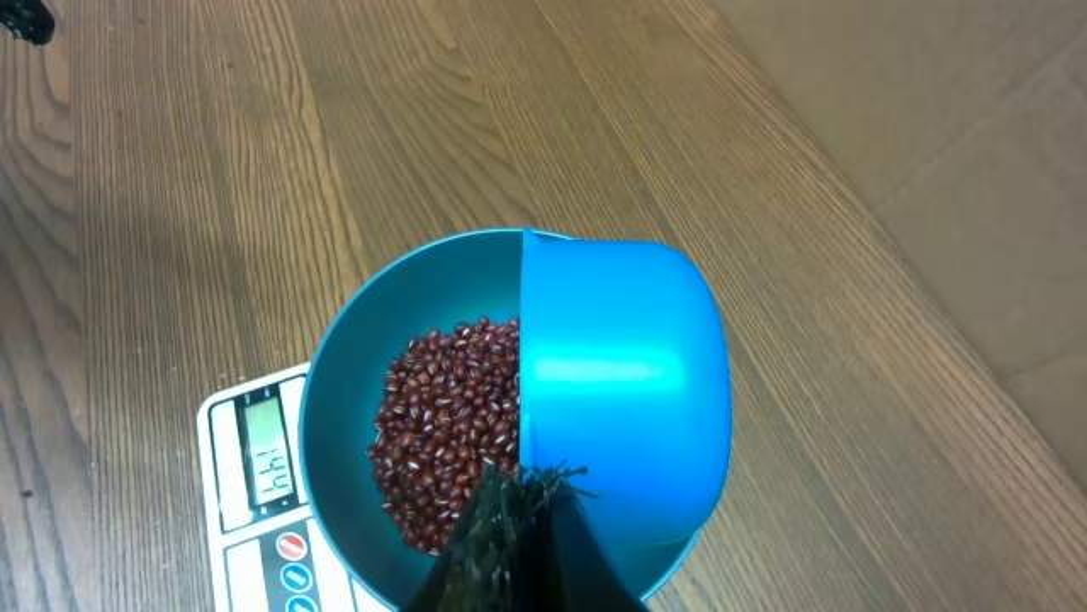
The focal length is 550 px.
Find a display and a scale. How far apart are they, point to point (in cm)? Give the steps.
Display: pixel (269, 466), depth ≈ 28.1 cm
Scale: pixel (277, 568), depth ≈ 25.9 cm
Gap in the image plane ≈ 4.4 cm
Depth gap = 28.1 − 25.9 = 2.2 cm
Total distance = √(gap in the image plane² + depth gap²) = √(4.4² + 2.2²) = 4.9 cm
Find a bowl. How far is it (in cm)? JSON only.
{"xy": [450, 283], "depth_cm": 27.2}
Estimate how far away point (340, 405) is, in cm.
23.9
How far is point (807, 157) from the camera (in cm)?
44.6
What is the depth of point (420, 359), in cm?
27.5
